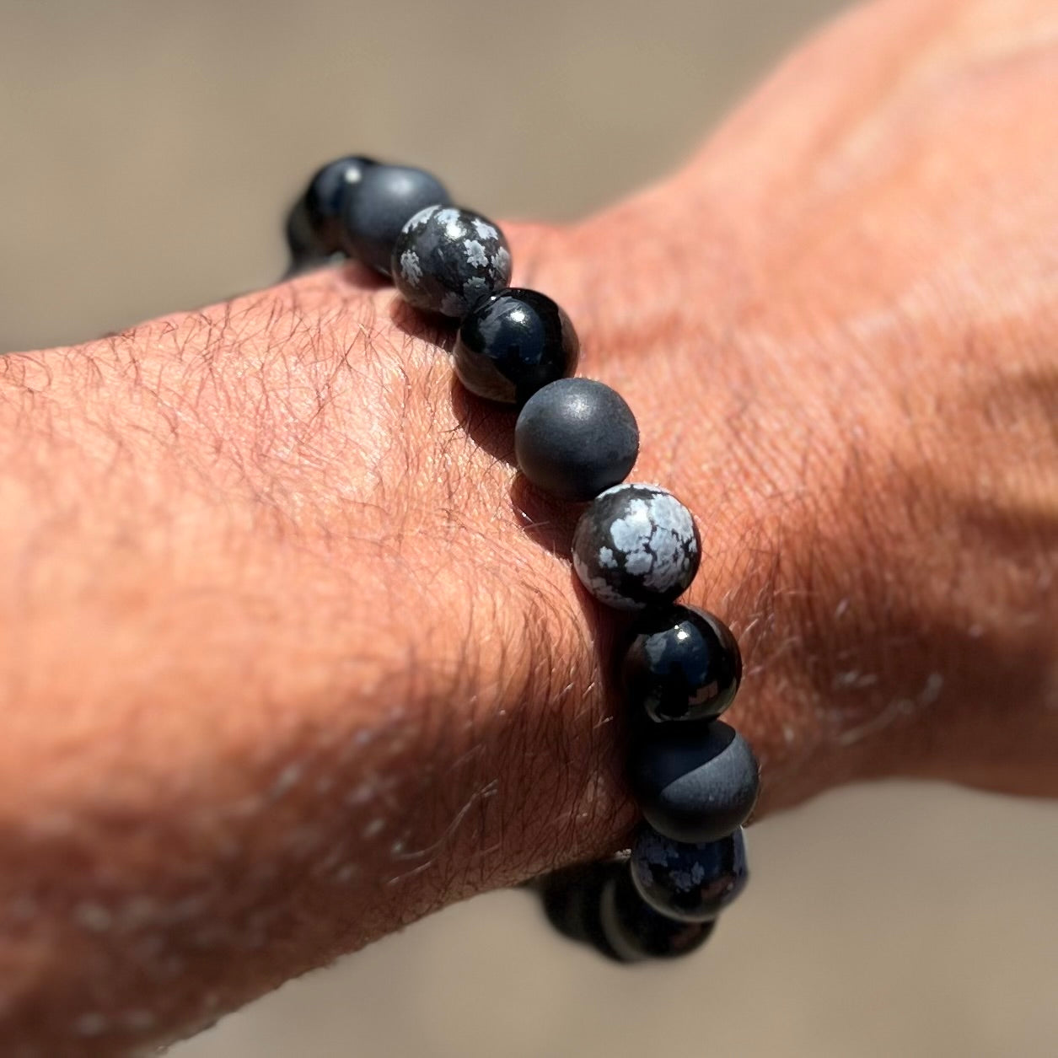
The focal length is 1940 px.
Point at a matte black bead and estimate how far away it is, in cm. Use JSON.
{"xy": [693, 779], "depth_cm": 15.0}
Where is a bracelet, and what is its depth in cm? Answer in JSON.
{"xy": [604, 550], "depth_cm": 14.8}
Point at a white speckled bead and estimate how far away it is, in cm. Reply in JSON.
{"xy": [636, 547], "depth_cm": 14.7}
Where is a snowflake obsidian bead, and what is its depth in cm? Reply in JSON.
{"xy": [689, 874], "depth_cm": 15.4}
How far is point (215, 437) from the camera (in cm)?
14.6
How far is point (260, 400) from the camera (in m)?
0.151
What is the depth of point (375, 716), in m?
0.133
